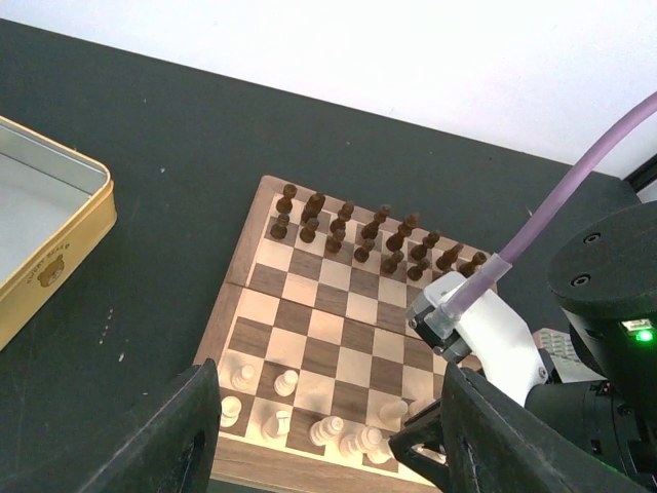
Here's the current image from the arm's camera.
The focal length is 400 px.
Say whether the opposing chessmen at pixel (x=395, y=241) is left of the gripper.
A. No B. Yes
A
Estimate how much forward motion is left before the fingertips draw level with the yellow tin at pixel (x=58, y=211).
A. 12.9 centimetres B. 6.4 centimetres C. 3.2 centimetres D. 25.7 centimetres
D
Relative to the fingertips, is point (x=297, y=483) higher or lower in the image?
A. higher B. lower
B
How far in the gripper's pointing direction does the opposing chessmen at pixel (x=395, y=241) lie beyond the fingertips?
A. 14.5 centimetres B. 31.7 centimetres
B
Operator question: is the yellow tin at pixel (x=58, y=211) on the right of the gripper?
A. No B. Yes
A
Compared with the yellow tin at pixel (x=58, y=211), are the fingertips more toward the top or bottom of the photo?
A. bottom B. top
A
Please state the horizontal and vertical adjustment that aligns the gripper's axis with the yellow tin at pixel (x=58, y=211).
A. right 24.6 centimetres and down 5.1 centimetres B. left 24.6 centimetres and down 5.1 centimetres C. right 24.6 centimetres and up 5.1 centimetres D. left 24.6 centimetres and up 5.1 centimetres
B
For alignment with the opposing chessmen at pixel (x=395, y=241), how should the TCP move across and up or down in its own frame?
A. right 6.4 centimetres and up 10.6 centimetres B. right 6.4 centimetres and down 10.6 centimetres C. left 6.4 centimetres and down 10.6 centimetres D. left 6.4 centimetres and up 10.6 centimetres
B
